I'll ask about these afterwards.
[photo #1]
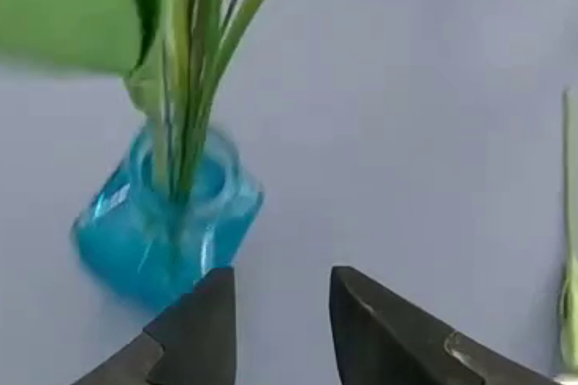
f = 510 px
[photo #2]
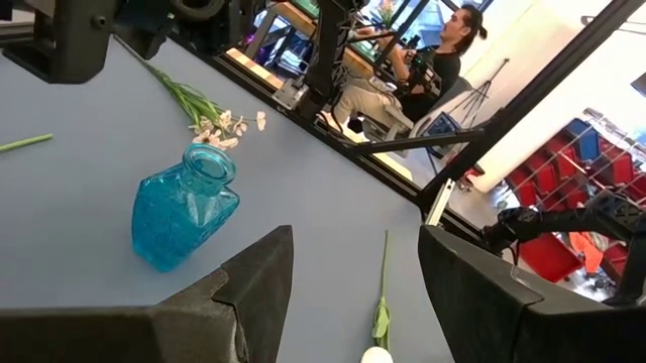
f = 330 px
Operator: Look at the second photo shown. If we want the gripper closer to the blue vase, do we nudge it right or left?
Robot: Left
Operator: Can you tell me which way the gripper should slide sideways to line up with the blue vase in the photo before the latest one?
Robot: Left
